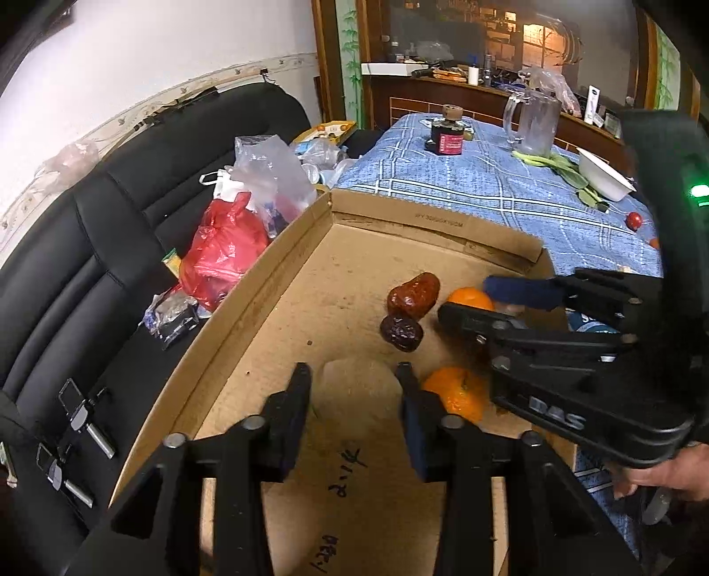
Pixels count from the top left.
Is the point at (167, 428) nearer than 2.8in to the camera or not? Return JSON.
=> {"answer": false}
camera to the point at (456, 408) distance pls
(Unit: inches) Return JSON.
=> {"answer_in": 4.6}
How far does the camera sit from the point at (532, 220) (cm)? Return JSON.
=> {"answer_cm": 27.4}
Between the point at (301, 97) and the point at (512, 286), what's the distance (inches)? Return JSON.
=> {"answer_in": 62.5}
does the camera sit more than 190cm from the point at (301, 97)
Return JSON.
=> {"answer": false}
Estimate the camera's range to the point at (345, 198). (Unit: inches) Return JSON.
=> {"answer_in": 9.3}
